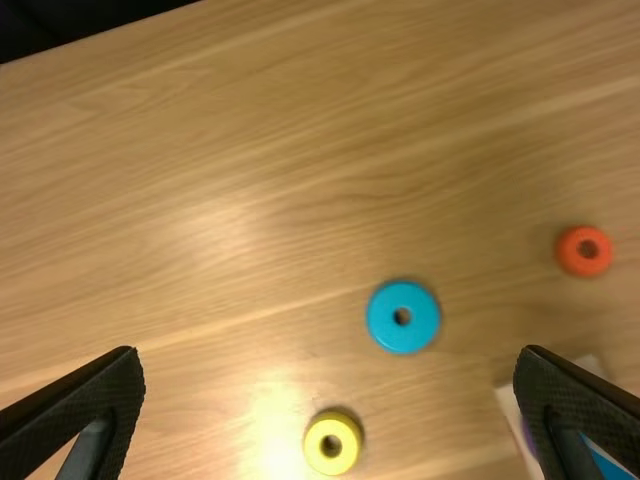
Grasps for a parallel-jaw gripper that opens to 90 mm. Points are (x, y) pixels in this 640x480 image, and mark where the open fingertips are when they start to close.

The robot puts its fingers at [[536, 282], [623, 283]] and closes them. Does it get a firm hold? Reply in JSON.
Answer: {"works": false, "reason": "slips"}

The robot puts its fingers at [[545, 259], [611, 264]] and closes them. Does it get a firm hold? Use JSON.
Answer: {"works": true}

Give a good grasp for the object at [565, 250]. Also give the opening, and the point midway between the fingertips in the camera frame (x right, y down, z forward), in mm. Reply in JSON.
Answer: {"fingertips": [[565, 218], [590, 286]], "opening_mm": 62, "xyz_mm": [224, 12, 342]}

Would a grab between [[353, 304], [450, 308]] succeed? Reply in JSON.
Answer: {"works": true}

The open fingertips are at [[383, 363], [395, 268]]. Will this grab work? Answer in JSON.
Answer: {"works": true}

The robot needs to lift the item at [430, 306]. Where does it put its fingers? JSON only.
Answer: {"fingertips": [[393, 363], [408, 271]]}

